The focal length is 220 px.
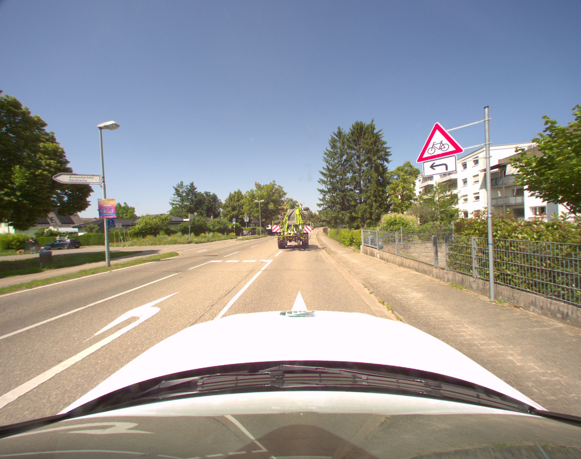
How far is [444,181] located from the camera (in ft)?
138

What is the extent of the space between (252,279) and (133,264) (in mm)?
6881

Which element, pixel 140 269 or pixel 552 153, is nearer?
pixel 552 153

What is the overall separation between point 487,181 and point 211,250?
16.3 meters

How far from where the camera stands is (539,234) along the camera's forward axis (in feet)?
11.1

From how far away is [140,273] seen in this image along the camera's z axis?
773cm

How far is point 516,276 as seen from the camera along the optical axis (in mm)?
3748

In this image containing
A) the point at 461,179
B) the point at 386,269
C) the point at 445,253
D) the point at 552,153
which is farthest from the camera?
the point at 461,179

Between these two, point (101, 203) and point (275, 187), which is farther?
point (275, 187)

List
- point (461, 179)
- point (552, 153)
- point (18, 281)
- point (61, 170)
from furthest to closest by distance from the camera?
point (461, 179) → point (61, 170) → point (18, 281) → point (552, 153)

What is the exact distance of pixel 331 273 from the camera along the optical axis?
7290 mm

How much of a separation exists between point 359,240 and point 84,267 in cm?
1456

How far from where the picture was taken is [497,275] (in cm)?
411

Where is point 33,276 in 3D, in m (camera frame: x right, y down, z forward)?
(-11.33, 2.06, 9.42)

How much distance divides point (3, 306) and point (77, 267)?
8.83 meters

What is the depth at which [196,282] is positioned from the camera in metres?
6.47

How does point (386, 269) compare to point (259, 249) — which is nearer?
point (386, 269)

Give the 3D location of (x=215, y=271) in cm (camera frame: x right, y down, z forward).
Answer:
(-286, 156, 789)

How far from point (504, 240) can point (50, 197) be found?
20022 mm

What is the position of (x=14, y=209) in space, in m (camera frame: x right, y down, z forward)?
(-14.30, -0.94, 11.10)

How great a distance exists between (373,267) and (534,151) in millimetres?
5110

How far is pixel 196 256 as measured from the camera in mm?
13052

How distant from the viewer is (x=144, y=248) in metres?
21.0
